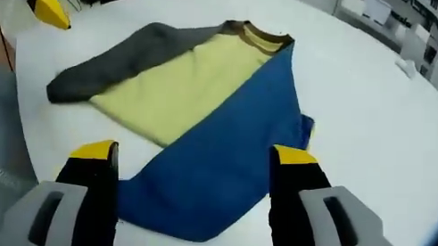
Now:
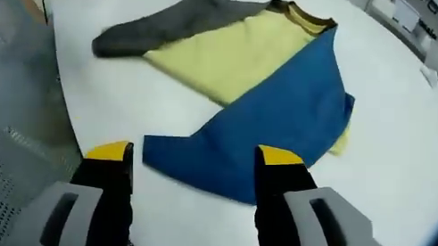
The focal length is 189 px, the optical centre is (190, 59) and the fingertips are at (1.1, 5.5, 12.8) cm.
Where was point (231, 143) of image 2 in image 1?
[171, 184]
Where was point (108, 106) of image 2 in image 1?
[61, 150]
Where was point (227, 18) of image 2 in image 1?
[174, 50]
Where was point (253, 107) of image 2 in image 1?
[198, 144]
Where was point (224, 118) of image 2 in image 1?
[166, 158]
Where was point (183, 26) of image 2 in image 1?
[127, 65]
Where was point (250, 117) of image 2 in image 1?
[191, 156]
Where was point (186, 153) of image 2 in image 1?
[129, 195]
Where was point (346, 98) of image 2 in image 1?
[303, 122]
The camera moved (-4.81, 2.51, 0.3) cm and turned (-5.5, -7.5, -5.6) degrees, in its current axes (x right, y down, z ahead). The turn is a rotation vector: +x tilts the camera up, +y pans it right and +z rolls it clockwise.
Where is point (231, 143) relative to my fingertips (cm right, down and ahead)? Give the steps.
Match in image 1: (171, 184)
Lens distortion: too large to triangulate
Depth by eye: about 16.3 cm
Right of the camera: about 3.8 cm
Down from the camera: about 7.9 cm
Offset = (right, down, depth) - fingertips = (3.8, 7.9, 16.3) - (1.1, 5.5, 12.8) = (2.7, 2.4, 3.5) cm
Between the fingers? no
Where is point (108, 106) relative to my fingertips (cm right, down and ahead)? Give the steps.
Match in image 1: (61, 150)
Lens distortion: too large to triangulate
Depth by eye: about 18.9 cm
Right of the camera: about -9.0 cm
Down from the camera: about 5.2 cm
Offset = (right, down, depth) - fingertips = (-9.0, 5.2, 18.9) - (1.1, 5.5, 12.8) = (-10.1, -0.3, 6.1) cm
Between the fingers? no
